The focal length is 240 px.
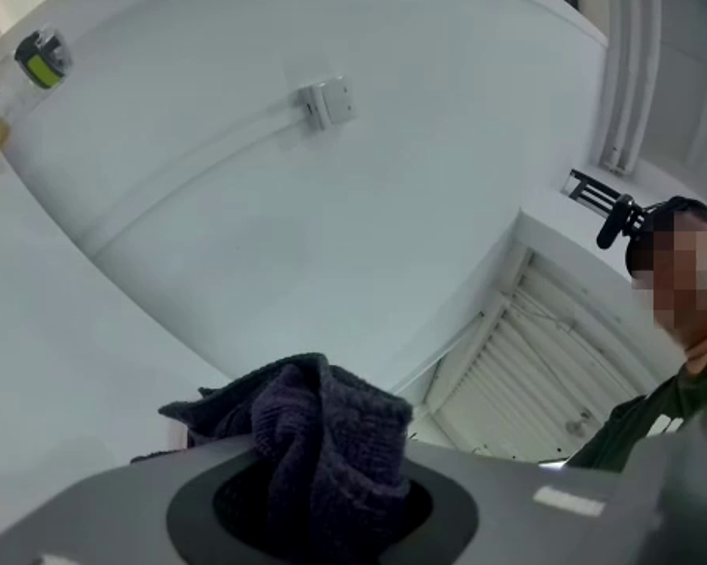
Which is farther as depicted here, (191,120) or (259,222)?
(259,222)

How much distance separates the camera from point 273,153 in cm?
41.5

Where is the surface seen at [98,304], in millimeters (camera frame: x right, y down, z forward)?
(-362, 20, 226)

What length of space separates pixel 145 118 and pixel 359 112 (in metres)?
0.409

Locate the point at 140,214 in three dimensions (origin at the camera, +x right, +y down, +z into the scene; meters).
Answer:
(-0.354, -0.129, 0.308)

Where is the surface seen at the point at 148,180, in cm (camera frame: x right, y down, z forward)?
(-32.4, -18.1, 29.4)

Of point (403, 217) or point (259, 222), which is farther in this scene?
point (403, 217)

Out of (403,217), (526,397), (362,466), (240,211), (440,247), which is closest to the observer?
(362,466)

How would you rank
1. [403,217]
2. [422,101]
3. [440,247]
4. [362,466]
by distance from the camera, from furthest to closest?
[440,247], [403,217], [422,101], [362,466]

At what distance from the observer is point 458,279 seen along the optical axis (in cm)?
131.9

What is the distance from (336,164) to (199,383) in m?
0.555

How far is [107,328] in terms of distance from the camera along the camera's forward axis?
0.226 m

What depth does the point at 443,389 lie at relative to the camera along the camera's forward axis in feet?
12.491

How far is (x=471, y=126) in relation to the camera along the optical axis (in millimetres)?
709

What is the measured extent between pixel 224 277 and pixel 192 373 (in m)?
0.219

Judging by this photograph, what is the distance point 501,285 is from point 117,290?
2.218 meters

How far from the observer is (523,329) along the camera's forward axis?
6.823 feet

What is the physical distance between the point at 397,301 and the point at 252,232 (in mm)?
709

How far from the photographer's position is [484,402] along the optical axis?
3.239 m

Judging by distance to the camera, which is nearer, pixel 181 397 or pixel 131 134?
pixel 131 134

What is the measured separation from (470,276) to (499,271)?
55.7cm

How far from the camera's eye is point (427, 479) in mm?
61

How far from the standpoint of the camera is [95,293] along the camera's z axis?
0.751 ft
